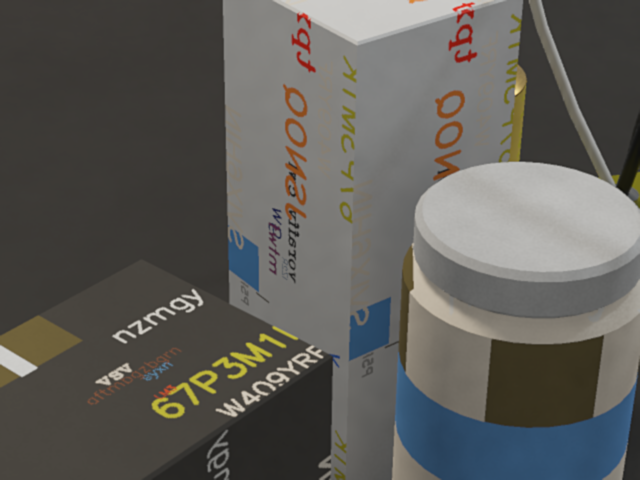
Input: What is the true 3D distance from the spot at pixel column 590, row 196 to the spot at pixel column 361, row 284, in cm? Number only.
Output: 8.5
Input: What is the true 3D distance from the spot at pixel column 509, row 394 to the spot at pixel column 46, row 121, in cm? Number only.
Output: 45.2
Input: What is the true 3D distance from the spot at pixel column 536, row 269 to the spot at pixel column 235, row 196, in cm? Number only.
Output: 15.2
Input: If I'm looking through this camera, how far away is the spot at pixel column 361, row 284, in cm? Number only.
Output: 48.6
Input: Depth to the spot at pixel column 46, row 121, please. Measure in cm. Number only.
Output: 81.0
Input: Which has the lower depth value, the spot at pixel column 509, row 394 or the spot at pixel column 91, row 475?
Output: spot at pixel column 91, row 475
